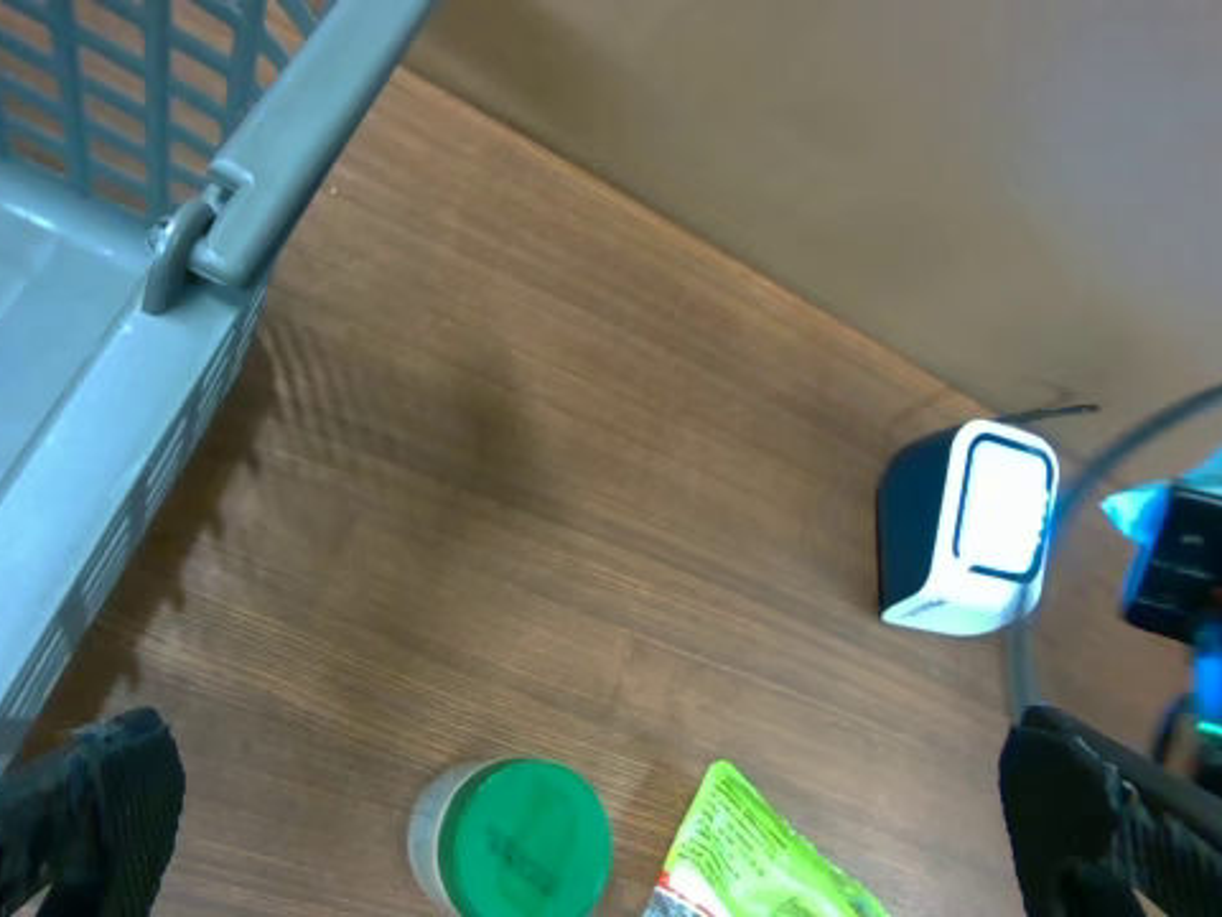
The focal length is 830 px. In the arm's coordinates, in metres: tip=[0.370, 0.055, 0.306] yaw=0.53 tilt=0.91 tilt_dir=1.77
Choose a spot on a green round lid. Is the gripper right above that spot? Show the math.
Green round lid: at (528, 852)
Where the gripper would land: (313, 780)
Offset right in the image ≈ 0.075 m
Offset up in the image ≈ -0.026 m
Image right, in the arm's axes = (cos(yaw), sin(yaw)) = (cos(0.53), sin(0.53)) = (0.863, 0.506)
Image up, in the arm's axes = (-sin(yaw), cos(yaw)) = (-0.506, 0.863)
Move = offset right × image right + offset up × image up = 0.075 × (0.863, 0.506) + (-0.026) × (-0.506, 0.863) = (0.078, 0.016) m
Target = tip + move = (0.370, 0.055) + (0.078, 0.016) = (0.448, 0.071) m
Distance to move = √(0.078² + 0.016²) = 0.080 m
Lined up (within 0.02 m)? 0.080 ≥ 0.02, so no
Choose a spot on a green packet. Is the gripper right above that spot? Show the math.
Green packet: at (742, 869)
Where the gripper would land: (313, 780)
Offset right in the image ≈ 0.210 m
Offset up in the image ≈ -0.039 m
Image right, in the arm's axes = (cos(yaw), sin(yaw)) = (cos(0.53), sin(0.53)) = (0.863, 0.506)
Image up, in the arm's axes = (-sin(yaw), cos(yaw)) = (-0.506, 0.863)
Move = offset right × image right + offset up × image up = 0.210 × (0.863, 0.506) + (-0.039) × (-0.506, 0.863) = (0.201, 0.073) m
Target = tip + move = (0.370, 0.055) + (0.201, 0.073) = (0.571, 0.128) m
Distance to move = √(0.201² + 0.073²) = 0.214 m
Lined up (within 0.02 m)? 0.214 ≥ 0.02, so no
